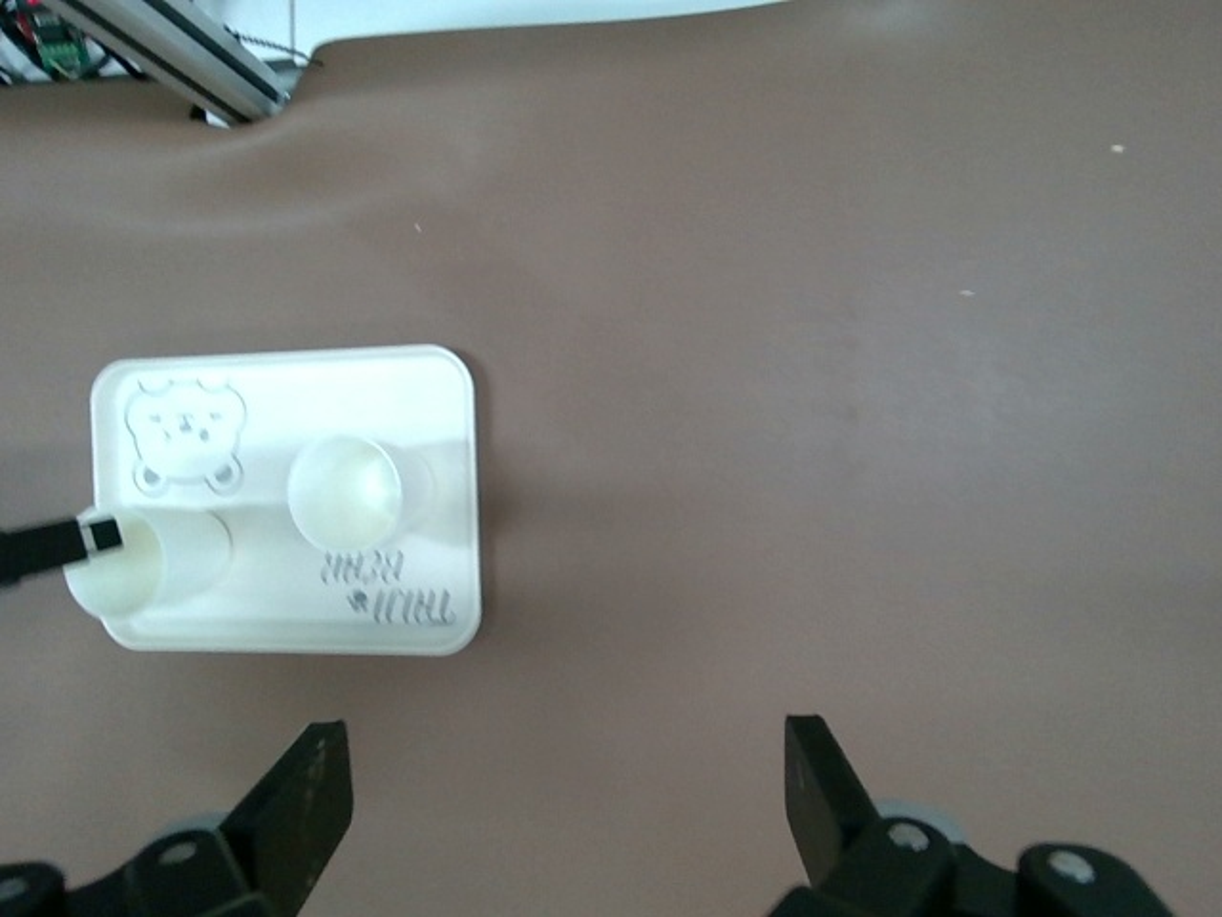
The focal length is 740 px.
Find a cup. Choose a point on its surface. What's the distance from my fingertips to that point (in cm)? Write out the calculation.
Where the fingertips would meet: at (566, 730), depth ≈ 16.4 cm
Cup: at (176, 553), depth ≈ 50.2 cm
Ahead = object depth - fingertip depth = 50.2 - 16.4 = 33.8 cm
Right of the fingertips ≈ -28.9 cm
Down from the fingertips ≈ 0.3 cm
Straight-line distance = sqrt(ahead^2 + right^2 + down^2) = sqrt(33.8^2 + (-28.9)^2 + 0.3^2) = 44.5 cm
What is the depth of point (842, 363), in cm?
49.4
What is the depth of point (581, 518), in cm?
52.3
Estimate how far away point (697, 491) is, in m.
0.51
